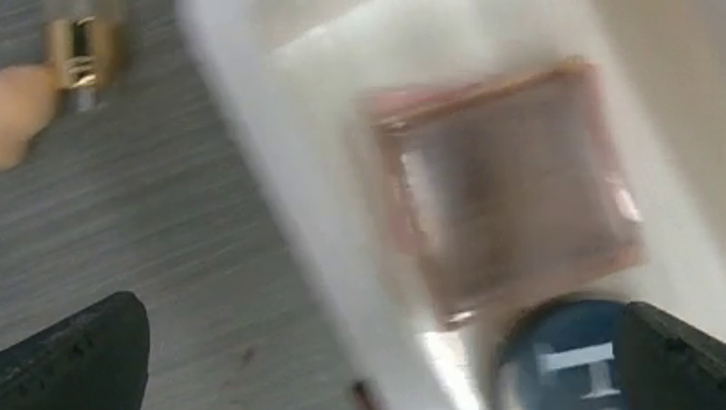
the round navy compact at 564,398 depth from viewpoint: 23.4 cm
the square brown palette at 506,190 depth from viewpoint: 23.6 cm
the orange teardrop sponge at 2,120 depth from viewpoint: 37.0 cm
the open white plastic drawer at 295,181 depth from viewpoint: 19.1 cm
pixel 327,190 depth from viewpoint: 19.2 cm
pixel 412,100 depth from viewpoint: 23.9 cm
